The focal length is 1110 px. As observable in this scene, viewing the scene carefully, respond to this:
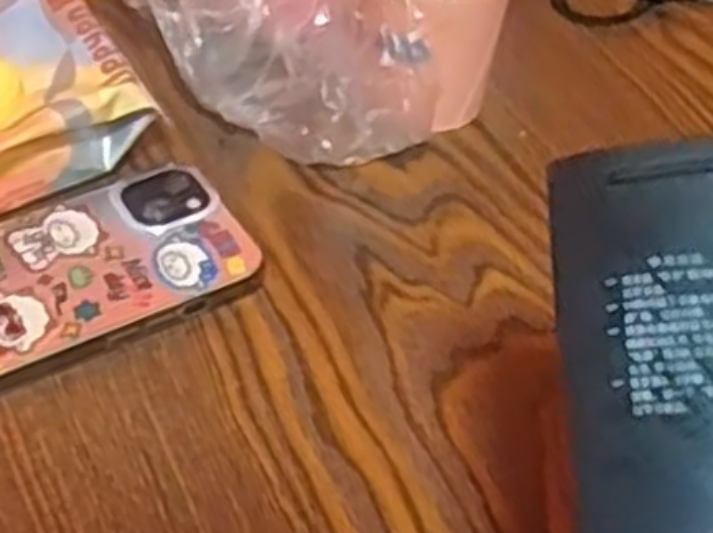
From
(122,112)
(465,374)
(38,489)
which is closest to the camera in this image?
(38,489)

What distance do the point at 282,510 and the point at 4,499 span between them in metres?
0.085

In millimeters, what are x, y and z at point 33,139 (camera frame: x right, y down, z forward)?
(-124, -49, 415)

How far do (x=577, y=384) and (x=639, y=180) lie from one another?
44 mm

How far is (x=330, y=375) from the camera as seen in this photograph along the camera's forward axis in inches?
14.88

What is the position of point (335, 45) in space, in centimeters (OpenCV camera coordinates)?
(-0.9, -9.7, 48.0)

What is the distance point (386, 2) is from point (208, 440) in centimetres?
18.2

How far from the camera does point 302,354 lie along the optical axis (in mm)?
385

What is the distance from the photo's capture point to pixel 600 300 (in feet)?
0.741

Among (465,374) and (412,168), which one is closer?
(465,374)

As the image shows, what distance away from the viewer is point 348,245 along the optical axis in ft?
1.394

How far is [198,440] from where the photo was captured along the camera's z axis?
0.355 meters

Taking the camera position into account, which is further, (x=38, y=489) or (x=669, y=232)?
(x=38, y=489)

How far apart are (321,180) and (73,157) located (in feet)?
0.332

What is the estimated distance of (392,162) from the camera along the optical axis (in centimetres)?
45.9

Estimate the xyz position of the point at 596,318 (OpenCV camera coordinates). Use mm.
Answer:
(48, 10, 226)

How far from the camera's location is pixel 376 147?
454 millimetres

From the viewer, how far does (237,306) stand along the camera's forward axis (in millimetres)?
398

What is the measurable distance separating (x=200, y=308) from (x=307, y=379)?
48mm

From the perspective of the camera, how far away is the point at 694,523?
0.209m

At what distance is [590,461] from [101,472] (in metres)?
0.179

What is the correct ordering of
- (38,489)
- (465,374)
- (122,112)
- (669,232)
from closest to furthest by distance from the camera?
1. (669,232)
2. (38,489)
3. (465,374)
4. (122,112)
